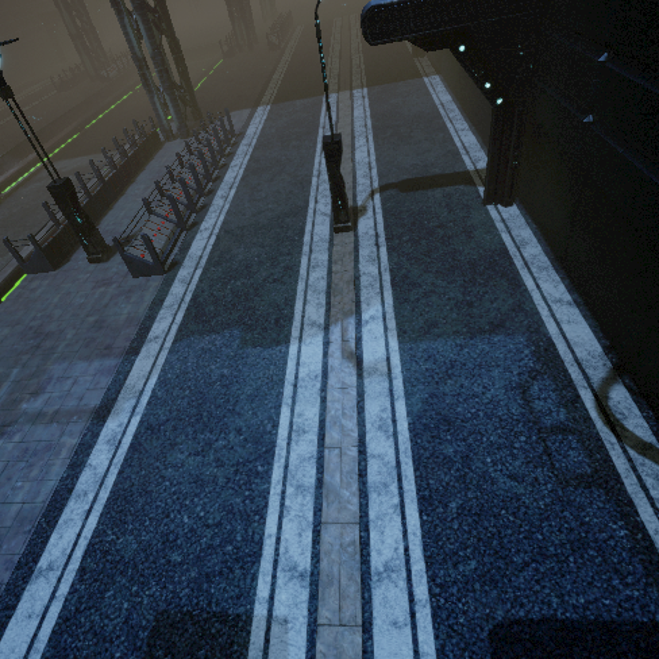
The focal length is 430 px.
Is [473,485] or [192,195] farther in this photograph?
[192,195]

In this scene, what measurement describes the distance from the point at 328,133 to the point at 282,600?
17.4 m

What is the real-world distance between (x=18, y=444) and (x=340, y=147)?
31.3ft

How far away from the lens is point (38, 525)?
681cm

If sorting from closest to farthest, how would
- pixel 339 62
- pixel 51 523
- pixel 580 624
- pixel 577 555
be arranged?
pixel 580 624 < pixel 577 555 < pixel 51 523 < pixel 339 62

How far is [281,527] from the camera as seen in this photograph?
628cm

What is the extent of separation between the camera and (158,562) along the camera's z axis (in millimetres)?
6134

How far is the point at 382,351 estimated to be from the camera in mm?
8590

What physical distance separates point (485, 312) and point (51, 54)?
63567 millimetres

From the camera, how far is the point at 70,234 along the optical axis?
1397 centimetres

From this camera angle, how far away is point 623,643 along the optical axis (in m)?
4.85

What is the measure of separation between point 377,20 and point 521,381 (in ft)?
25.7

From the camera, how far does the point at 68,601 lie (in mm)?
5893

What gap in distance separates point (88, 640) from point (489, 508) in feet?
18.6

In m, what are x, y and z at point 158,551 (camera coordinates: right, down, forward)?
(-2.54, 3.29, 6.25)

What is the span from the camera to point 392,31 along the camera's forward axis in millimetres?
9253

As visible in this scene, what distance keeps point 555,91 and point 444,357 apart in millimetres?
5805

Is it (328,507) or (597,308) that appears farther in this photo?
(597,308)

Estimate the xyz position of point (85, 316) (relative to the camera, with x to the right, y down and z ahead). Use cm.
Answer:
(-639, -33, 1102)

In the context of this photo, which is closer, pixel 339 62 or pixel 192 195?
pixel 192 195

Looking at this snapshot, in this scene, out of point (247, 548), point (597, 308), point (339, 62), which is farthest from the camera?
point (339, 62)

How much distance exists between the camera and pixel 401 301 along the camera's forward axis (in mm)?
9622

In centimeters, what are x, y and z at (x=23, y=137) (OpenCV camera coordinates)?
(-1952, -1224, 2681)
